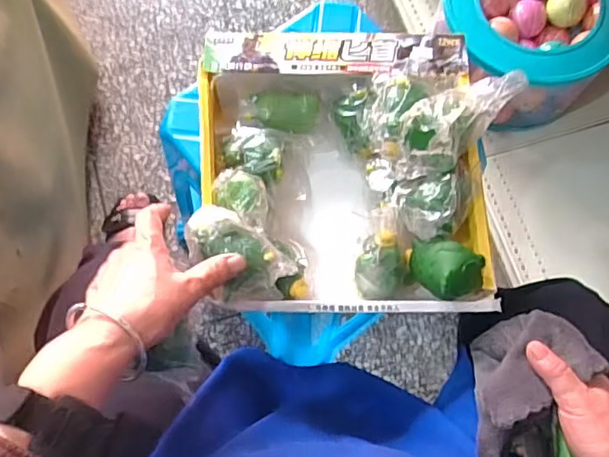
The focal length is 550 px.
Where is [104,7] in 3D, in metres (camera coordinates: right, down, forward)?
(-0.456, -0.504, 1.265)

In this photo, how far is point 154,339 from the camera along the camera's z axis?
368mm

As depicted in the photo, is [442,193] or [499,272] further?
[499,272]

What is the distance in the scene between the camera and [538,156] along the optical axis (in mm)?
1009

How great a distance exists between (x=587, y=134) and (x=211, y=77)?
0.768m

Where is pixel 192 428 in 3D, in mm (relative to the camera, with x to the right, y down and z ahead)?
(-89, 158, 440)

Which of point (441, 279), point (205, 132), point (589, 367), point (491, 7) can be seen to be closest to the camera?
point (589, 367)

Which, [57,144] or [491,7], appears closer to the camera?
[57,144]

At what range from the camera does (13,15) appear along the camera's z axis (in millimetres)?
821

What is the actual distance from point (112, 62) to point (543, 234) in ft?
3.156

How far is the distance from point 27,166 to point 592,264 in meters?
0.922

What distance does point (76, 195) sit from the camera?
949mm

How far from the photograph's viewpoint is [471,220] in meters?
0.538

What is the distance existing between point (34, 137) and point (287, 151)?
1.351 feet

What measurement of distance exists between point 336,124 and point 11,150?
42.6 cm

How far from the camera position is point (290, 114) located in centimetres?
60.0

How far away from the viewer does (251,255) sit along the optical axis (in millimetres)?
468

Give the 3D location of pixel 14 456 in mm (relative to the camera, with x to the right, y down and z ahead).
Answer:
(-151, 119, 291)

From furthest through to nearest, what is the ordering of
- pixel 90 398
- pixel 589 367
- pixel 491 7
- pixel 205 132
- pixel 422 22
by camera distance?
pixel 422 22 → pixel 491 7 → pixel 205 132 → pixel 589 367 → pixel 90 398

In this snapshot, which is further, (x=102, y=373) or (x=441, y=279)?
(x=441, y=279)

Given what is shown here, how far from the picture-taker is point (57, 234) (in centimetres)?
81.1

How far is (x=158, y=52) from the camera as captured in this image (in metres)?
1.234
